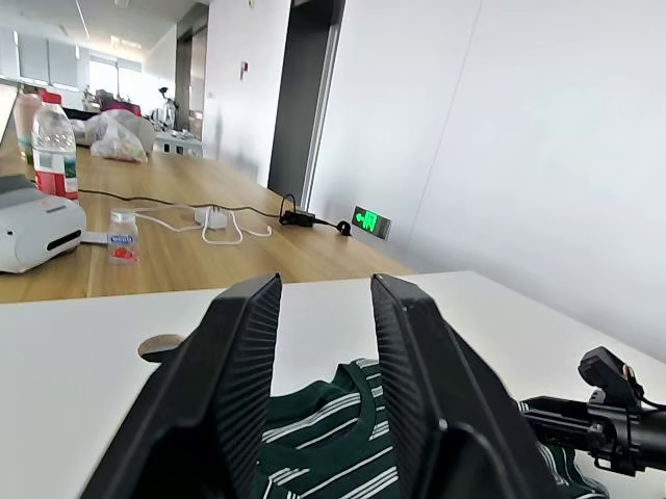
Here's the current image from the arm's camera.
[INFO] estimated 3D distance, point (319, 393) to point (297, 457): 68 millimetres.
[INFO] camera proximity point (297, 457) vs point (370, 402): Point (297, 457).
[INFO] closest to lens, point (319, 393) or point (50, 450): Point (50, 450).
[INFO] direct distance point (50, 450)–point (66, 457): 14 millimetres.
